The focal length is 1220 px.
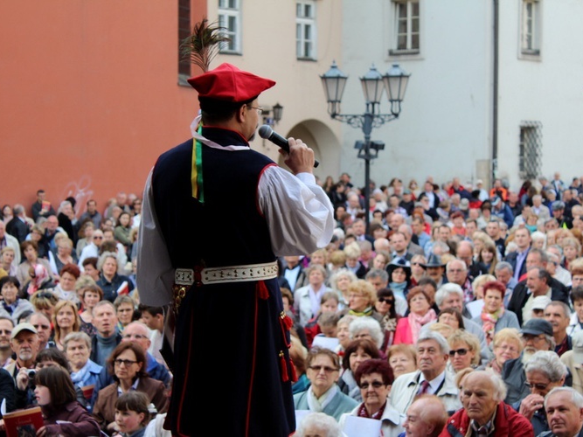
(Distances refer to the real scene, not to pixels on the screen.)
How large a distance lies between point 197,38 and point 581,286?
19.9ft

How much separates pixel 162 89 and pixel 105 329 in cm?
1523

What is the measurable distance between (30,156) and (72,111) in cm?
136

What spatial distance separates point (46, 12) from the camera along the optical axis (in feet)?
70.9

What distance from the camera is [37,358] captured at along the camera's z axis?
7887 millimetres

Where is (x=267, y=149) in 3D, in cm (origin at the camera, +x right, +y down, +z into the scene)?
(-53, -149, 2648)

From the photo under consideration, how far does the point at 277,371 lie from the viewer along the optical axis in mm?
4293

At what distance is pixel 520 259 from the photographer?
14.2m

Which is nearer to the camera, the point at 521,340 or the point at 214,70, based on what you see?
the point at 214,70

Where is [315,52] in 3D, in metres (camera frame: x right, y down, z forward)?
(0.57, -4.03, 29.68)

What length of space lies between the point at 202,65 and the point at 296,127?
1011 inches

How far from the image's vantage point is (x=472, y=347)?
8.22 meters

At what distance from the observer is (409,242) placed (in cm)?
1559

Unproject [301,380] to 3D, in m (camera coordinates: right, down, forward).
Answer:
(0.07, 1.10, 8.30)

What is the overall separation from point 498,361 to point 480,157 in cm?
2152

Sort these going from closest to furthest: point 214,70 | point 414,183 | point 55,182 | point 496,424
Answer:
point 214,70, point 496,424, point 55,182, point 414,183

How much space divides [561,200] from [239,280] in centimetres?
2187

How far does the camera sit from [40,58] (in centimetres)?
2155

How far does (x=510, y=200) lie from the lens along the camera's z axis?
2470 cm

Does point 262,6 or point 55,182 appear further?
point 262,6

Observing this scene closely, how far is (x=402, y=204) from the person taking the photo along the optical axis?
23.3m

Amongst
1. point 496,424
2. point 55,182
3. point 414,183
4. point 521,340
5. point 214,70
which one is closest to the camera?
point 214,70

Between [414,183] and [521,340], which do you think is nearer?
[521,340]
